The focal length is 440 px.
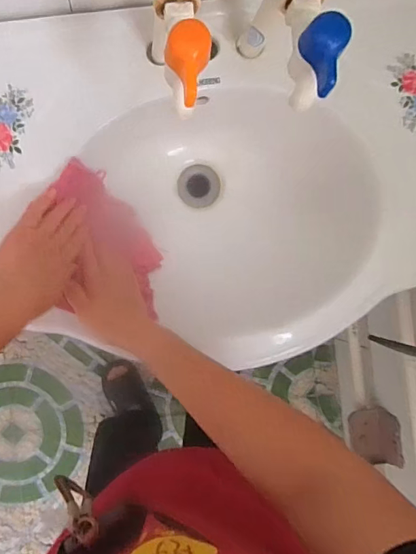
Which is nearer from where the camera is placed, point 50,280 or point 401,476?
point 50,280

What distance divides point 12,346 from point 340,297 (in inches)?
35.44

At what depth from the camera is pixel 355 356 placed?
1.154 m

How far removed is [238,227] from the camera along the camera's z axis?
2.106 ft

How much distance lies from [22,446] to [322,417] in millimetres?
867

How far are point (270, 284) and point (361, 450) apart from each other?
69.5 cm

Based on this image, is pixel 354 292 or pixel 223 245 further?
pixel 223 245

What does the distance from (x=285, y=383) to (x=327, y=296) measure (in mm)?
769

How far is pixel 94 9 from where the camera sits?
1.518 feet

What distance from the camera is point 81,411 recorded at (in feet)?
3.988

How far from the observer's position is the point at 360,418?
114.9 centimetres

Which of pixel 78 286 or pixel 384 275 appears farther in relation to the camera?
pixel 384 275

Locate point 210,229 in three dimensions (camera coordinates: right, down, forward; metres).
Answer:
(0.001, -0.070, 0.648)

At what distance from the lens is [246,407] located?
0.390 metres

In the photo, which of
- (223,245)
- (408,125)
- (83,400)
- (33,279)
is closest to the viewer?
(33,279)

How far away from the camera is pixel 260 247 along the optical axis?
64.0cm

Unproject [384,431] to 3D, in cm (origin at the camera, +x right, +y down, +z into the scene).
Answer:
(41.2, 36.8, 112.9)

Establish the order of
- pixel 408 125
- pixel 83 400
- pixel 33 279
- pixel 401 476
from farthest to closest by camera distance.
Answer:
pixel 83 400, pixel 401 476, pixel 408 125, pixel 33 279

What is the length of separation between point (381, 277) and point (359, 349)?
62.7 centimetres

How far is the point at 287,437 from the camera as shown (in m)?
0.373

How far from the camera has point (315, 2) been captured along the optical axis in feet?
1.160

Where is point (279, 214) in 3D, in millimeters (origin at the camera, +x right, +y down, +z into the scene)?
(96, -87, 622)

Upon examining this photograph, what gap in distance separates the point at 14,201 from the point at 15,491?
1.067 m
